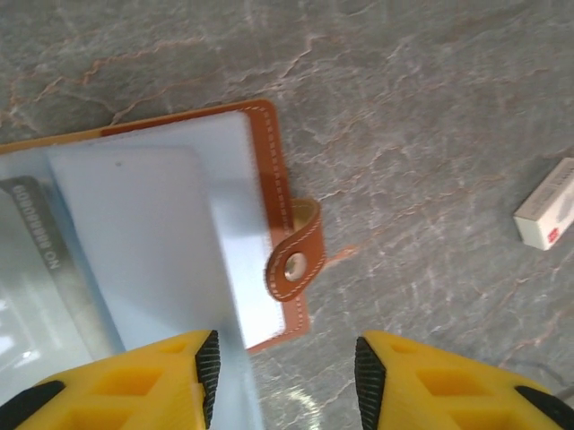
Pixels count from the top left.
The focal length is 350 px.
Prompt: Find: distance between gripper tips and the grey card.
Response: approximately 8cm

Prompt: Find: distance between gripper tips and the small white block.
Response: approximately 21cm

